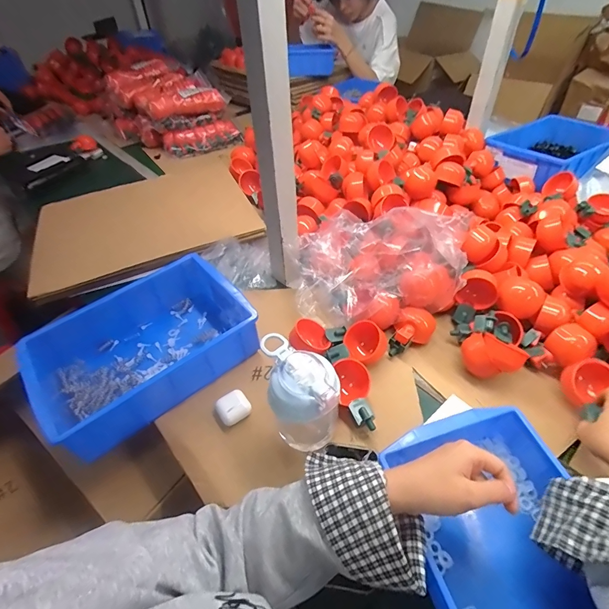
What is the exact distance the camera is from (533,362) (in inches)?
21.39

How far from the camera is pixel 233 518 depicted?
1.206 feet

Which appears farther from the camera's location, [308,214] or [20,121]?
[20,121]

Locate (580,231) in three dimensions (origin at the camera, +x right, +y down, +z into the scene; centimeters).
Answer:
(57.4, -15.2, 75.7)

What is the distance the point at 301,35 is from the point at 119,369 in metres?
1.672

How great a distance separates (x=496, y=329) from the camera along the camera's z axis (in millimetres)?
565

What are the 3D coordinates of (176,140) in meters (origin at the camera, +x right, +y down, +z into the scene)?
(-0.418, -0.534, 1.185)

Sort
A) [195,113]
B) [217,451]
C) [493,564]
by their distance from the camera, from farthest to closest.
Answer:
[195,113]
[217,451]
[493,564]

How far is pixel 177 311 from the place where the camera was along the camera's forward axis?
652 mm

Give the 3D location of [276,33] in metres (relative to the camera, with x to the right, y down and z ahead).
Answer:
(-0.033, -0.321, 0.432)

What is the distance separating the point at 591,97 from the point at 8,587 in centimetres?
247.9

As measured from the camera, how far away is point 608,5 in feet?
5.733

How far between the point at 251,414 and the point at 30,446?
1.762 ft

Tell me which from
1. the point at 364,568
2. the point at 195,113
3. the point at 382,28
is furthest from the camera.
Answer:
the point at 382,28

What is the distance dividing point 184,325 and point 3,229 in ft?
3.549

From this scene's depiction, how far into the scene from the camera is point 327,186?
80.1cm

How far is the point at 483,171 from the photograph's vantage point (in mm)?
850

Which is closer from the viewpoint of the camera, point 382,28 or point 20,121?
point 20,121

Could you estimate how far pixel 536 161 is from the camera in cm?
83.7

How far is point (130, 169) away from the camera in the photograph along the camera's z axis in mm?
1093

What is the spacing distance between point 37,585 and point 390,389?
1.370 ft

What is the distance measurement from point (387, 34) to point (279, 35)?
4.257 feet

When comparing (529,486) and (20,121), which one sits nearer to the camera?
(529,486)
